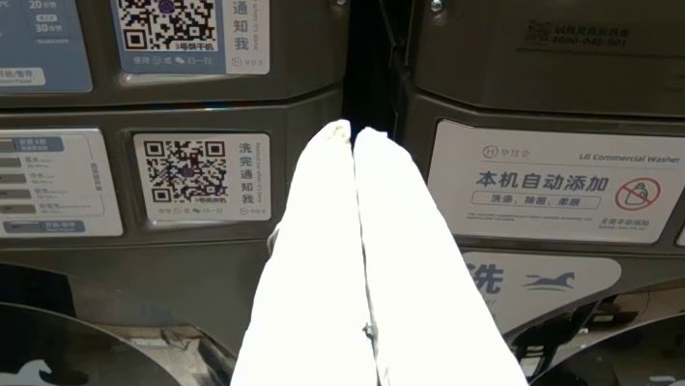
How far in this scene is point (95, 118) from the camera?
1.417ft

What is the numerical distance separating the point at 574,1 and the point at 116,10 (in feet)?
0.93

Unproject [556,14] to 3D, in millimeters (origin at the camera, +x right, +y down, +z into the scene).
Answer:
(132, -111, 408)

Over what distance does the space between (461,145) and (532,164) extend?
57mm

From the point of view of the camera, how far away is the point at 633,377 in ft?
2.28

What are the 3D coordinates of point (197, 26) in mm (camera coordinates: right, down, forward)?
(-94, -107, 402)

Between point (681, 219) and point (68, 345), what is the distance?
56.6 cm

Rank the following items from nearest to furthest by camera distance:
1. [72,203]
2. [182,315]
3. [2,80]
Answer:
1. [2,80]
2. [72,203]
3. [182,315]

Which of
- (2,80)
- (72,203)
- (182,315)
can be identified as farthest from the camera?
(182,315)

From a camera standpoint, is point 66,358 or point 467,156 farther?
point 66,358

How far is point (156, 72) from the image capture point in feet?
1.38

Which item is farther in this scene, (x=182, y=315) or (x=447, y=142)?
(x=182, y=315)

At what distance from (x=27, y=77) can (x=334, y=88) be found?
0.21 metres

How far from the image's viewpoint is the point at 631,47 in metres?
0.42

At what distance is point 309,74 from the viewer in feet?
1.45

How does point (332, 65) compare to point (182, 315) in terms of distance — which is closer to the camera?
point (332, 65)

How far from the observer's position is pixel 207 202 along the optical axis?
19.65 inches

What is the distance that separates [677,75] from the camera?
0.44m

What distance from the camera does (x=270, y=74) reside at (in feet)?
1.41

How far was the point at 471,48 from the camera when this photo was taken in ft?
1.41

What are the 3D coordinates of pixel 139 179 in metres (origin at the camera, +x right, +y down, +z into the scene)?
(-0.156, -0.011, 0.476)

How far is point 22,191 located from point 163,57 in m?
0.16

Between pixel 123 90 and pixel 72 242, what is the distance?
0.15 metres
